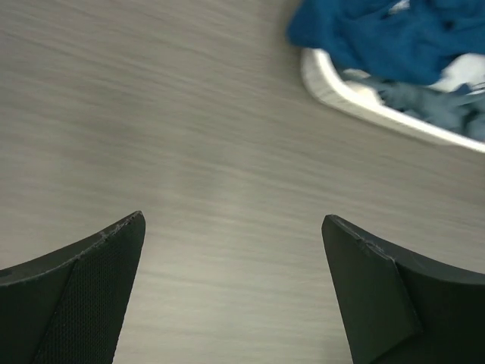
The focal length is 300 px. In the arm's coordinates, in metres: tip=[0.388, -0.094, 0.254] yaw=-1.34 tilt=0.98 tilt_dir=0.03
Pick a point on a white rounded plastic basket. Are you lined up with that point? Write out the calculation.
White rounded plastic basket: at (323, 83)
Where the gripper would land if lowered vertically: (185, 212)
Gap right in the image ≈ 0.159 m
Gap up in the image ≈ 0.157 m
Image right, in the arm's axes = (cos(yaw), sin(yaw)) = (cos(-1.34), sin(-1.34)) = (0.229, -0.973)
Image up, in the arm's axes = (-sin(yaw), cos(yaw)) = (0.973, 0.229)
Move = gap right · image right + gap up · image up = 0.159 · (0.229, -0.973) + 0.157 · (0.973, 0.229) = (0.189, -0.119) m
Target = tip + move = (0.388, -0.094) + (0.189, -0.119) = (0.577, -0.213) m
Distance to move = √(0.189² + (-0.119)²) = 0.223 m
Lined up (within 0.02 m)? 0.223 ≥ 0.02, so no
